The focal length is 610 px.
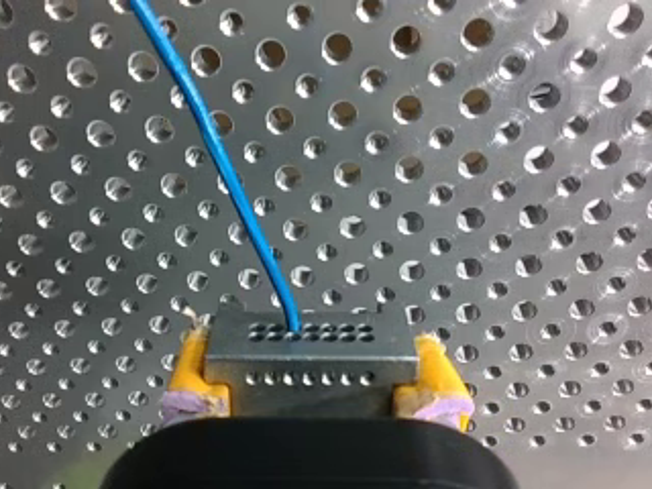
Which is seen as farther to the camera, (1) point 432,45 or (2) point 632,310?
(2) point 632,310

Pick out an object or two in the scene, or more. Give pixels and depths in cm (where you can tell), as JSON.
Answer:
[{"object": "thin blue cable", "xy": [219, 153]}, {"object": "perforated steel table", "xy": [530, 204], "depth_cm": 20.9}, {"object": "connector", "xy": [308, 347], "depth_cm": 11.6}]

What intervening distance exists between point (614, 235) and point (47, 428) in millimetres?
250

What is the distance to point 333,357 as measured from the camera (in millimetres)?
114

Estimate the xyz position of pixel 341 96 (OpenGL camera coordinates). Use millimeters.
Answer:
(5, 45, -189)

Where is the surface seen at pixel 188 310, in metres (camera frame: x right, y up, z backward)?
(-0.053, -0.026, -0.235)

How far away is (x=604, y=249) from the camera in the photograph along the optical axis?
21.2 centimetres

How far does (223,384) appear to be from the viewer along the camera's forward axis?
11.5 cm

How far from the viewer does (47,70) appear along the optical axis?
0.623 ft

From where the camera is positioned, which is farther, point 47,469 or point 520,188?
point 47,469

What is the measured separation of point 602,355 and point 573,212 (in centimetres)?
6.5

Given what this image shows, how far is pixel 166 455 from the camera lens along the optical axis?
0.078 meters

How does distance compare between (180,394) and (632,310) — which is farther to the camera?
(632,310)

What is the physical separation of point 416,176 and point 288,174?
0.141 feet

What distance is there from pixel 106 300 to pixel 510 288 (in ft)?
0.499

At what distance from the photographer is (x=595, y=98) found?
0.609 ft

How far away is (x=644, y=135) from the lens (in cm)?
19.1

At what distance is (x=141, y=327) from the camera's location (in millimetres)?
242
